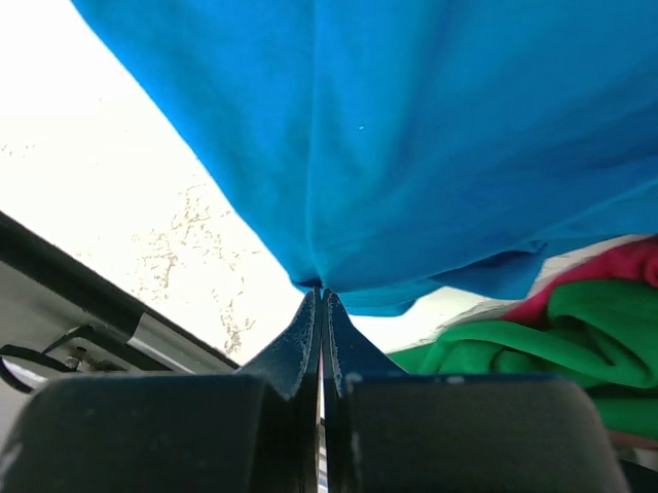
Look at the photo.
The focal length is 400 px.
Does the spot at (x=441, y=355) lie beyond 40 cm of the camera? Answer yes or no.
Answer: No.
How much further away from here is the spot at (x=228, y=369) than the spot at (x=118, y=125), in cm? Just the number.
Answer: 13
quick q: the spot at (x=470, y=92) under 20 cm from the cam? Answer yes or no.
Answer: Yes.
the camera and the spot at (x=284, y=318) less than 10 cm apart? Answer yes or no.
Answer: No.
